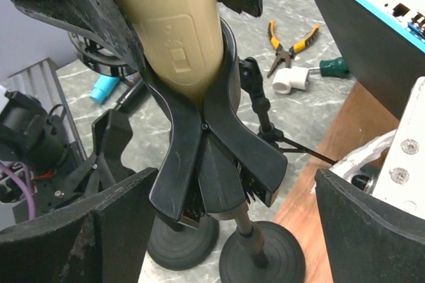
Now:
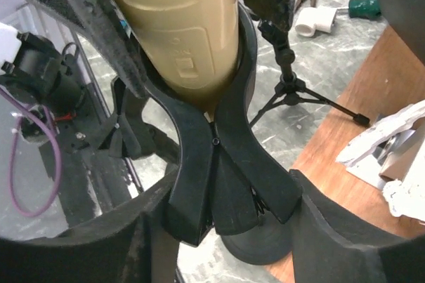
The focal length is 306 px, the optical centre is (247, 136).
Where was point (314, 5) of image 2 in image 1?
[289, 66]
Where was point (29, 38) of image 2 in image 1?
[17, 96]
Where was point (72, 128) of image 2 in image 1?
[51, 186]
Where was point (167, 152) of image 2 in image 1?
hidden
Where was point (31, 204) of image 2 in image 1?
out of view
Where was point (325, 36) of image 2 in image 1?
[301, 92]
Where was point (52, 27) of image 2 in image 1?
[42, 92]
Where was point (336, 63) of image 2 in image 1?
[313, 116]
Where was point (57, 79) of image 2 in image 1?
[40, 136]
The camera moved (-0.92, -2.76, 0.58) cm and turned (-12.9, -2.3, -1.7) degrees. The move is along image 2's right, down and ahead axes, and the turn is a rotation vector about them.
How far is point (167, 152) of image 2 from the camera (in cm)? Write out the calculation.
In image 1: hidden, so can't triangulate
Depth ≈ 33.2 cm
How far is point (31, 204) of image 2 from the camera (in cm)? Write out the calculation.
In image 1: out of view, so can't triangulate
Depth ≈ 48.8 cm
